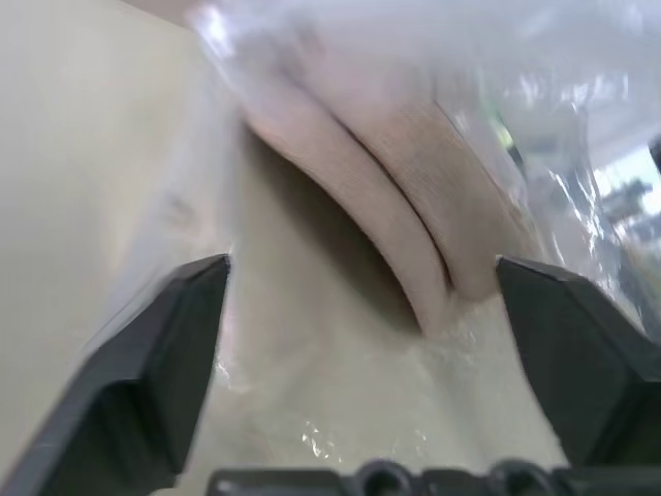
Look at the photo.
Q1. Which of the two, point (199, 406) or the point at (412, 195), is further from the camera? Use a full sentence.
A1. Given point (199, 406) and the point at (412, 195), the farther one from the lens is the point at (412, 195).

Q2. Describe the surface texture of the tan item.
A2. soft, finely textured, like fabric

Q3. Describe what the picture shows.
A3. A dark two-fingered gripper is over a pale surface, facing clear plastic with a folded or paired tan item in it.

Q4. What's the z-distance of point (516, 297) from the camera? Use a full sentence.
A4. The camera is separated from point (516, 297) by 0.092 m.

Q5. is point (417, 160) more distant from the lens than point (573, 422)
A5. Yes

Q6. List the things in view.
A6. clear plastic bag, tan fabric-like item, pale surface, dark gripper fingers

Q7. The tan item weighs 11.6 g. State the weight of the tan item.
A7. 11.6 g

